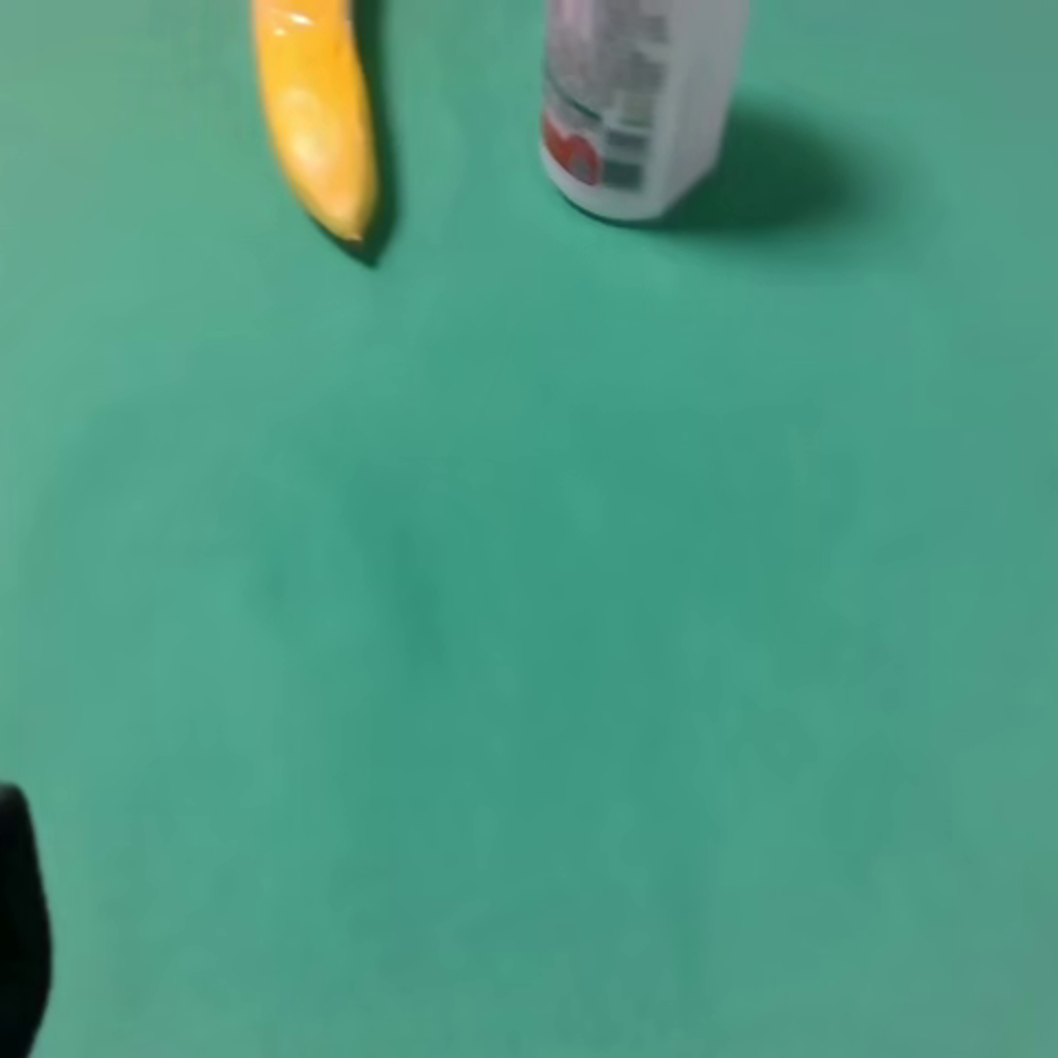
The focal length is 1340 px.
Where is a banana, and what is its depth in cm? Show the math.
Location: (316, 109)
Edges: (269, 128), (371, 110)
Size in the image = sqrt((371 - 269)^2 + (128 - 110)^2) = 104 px
Actual size: about 3.2 cm
Distance = focal length * actual size / size in the image = 1340 * 3.2 / 104 = 41.2 cm
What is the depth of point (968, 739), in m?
0.360
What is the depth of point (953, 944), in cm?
33.7
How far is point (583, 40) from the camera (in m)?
0.367
